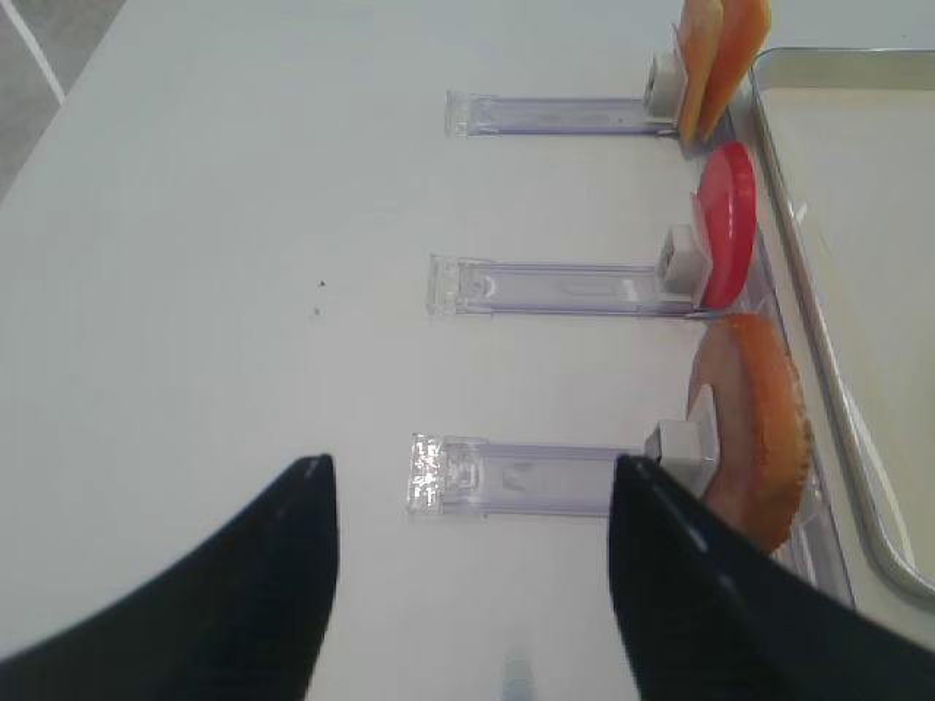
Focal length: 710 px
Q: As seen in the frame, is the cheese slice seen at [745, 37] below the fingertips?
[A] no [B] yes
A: [A] no
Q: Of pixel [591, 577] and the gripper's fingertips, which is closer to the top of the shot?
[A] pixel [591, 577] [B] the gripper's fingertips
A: [B] the gripper's fingertips
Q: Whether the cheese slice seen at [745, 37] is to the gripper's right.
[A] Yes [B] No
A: [A] Yes
